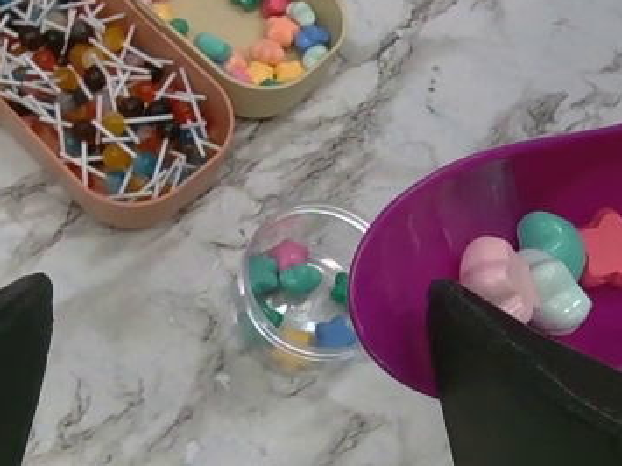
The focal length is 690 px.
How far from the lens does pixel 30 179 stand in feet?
1.298

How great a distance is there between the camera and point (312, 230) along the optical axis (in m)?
0.426

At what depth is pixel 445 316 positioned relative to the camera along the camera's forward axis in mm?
138

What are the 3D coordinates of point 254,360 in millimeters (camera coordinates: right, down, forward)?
(-32, 71, 388)

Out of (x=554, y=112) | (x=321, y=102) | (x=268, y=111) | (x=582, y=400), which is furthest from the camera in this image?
(x=554, y=112)

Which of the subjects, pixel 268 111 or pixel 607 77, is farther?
pixel 607 77

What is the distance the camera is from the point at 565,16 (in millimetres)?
543

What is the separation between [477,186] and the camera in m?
0.173

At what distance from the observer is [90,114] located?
39.0 cm

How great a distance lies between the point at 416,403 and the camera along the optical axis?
0.401 m

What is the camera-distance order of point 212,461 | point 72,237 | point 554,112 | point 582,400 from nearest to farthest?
point 582,400 → point 212,461 → point 72,237 → point 554,112

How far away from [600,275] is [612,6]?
0.445 metres

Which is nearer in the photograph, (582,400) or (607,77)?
(582,400)

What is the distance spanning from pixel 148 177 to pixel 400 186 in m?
0.164

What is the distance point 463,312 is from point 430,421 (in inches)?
11.47

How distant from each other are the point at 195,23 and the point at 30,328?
14.20 inches

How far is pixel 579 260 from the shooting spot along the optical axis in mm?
192

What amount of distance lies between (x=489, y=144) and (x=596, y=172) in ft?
0.973

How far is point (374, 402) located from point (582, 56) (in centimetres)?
31.8

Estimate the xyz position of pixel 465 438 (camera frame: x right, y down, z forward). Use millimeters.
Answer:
(27, 37, 125)

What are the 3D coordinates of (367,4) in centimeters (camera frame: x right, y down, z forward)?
(4.1, -16.8, 50.2)

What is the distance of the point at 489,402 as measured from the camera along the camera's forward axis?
11.1 cm

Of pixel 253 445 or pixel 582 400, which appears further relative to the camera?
pixel 253 445
